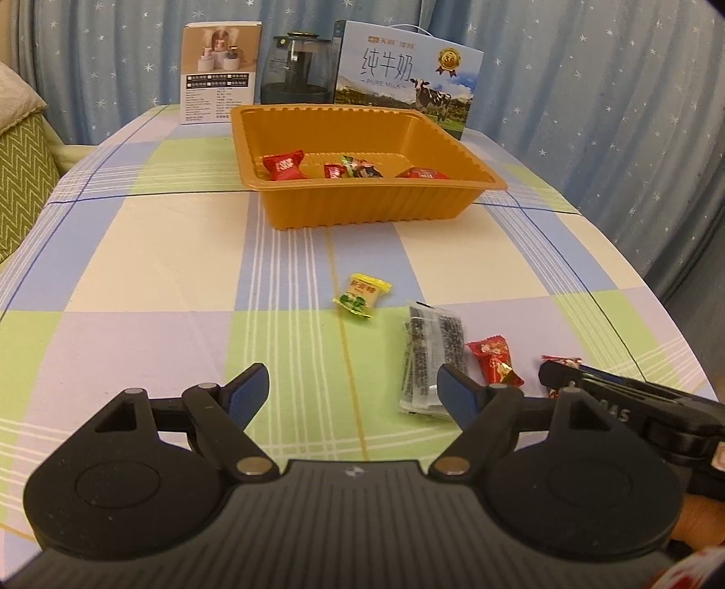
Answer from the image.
[request] What's the distance from my viewpoint to the red candy at (x=494, y=362)? Reply in plain English.
[reply] 20.9 cm from the camera.
[request] the pure-milk carton at (x=408, y=77) vs the white appliance box at (x=219, y=72), which is further away
Reply in plain English.
[reply] Looks like the pure-milk carton.
[request] Work out whether the yellow-green candy at (x=362, y=296) or the orange tray at (x=362, y=204) is the more distant one. Reply in plain English.
[reply] The orange tray is the farther one.
[request] Work out how far the spot at pixel (x=107, y=118) is from the camera's viewpoint. Reply in plain English.
[reply] I'd say 82.8 cm.
